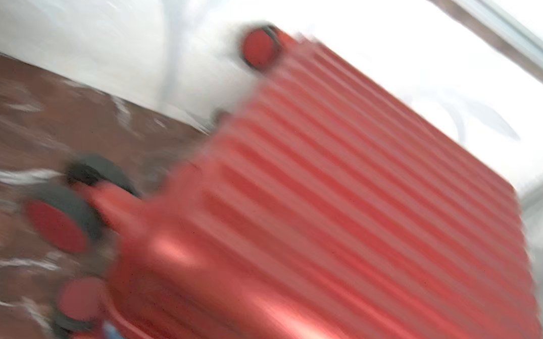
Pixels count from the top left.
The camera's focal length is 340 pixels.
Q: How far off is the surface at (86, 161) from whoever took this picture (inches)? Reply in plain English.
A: 10.2 inches.
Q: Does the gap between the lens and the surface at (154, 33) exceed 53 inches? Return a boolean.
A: false
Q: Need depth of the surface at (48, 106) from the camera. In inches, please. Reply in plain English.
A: The depth is 20.6 inches.
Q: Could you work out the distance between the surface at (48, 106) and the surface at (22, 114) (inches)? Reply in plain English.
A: roughly 1.3 inches
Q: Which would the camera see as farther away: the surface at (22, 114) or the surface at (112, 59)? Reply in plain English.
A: The surface at (112, 59) is further.
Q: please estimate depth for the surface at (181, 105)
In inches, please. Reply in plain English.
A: 24.8 inches, roughly.
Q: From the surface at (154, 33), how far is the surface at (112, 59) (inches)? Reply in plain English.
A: Around 3.4 inches, point to point.
